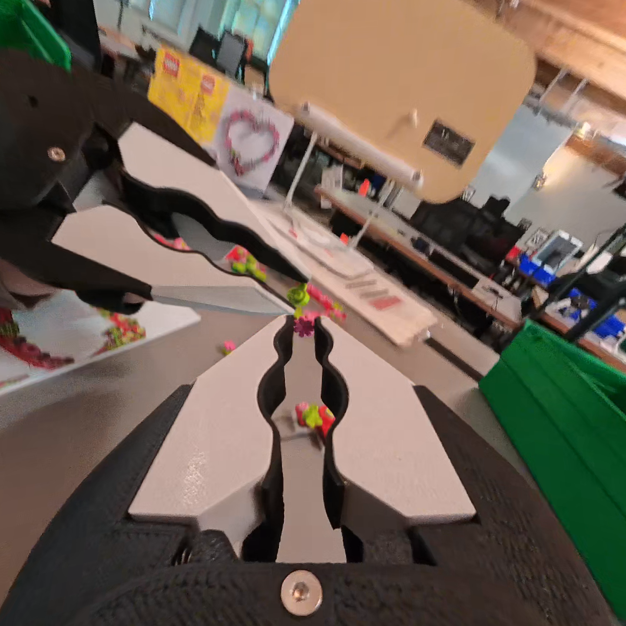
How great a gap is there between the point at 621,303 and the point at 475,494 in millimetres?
636

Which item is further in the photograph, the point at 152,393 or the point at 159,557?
the point at 152,393

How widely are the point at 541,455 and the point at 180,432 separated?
1.268 feet

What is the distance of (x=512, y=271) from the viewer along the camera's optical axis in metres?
3.776

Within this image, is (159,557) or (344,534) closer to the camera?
(159,557)

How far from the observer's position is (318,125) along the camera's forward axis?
1.812 ft

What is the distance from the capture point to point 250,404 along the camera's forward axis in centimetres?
8.7

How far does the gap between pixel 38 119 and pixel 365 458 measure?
0.581ft

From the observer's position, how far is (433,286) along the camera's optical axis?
177.4cm

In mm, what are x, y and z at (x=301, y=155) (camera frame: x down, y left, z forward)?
(-1824, 140, 4374)

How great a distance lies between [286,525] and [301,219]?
576 millimetres

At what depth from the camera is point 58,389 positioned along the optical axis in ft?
0.591

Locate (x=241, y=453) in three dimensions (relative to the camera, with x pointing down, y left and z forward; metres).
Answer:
(0.031, 0.016, 0.073)

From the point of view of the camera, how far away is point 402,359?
419 millimetres

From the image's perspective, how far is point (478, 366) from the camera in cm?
53.4

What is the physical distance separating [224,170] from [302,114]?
188 mm

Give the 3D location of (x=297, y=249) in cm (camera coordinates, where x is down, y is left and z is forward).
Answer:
(-9.4, 2.4, 55.4)

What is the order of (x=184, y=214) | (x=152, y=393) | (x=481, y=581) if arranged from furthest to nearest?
(x=152, y=393) > (x=184, y=214) > (x=481, y=581)

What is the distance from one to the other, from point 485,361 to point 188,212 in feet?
1.767

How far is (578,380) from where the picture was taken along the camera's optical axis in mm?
336

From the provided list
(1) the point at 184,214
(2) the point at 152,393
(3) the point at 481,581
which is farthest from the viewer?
(2) the point at 152,393

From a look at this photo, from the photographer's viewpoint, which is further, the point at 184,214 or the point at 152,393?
the point at 152,393

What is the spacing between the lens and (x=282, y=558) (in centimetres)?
16.3
